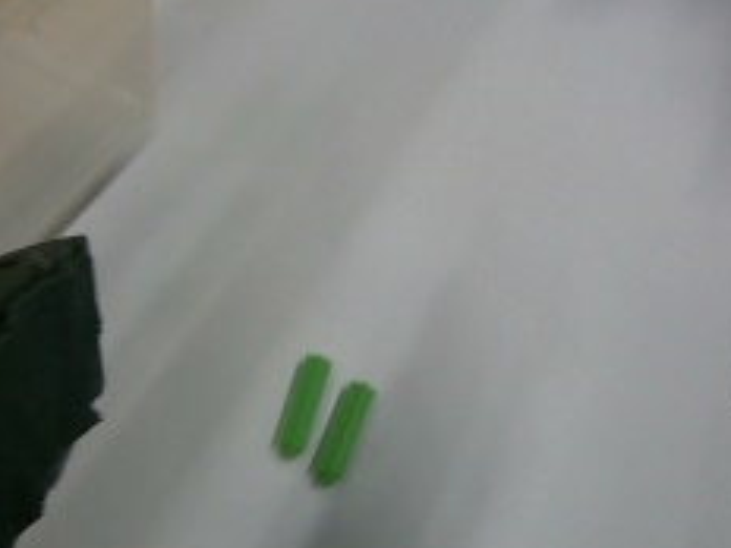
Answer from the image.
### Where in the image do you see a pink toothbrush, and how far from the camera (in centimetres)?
not in frame

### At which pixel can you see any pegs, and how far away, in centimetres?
(345, 436), 16.6 cm

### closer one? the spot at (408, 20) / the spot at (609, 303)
the spot at (609, 303)

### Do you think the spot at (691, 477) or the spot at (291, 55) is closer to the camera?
the spot at (691, 477)

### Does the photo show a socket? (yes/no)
no

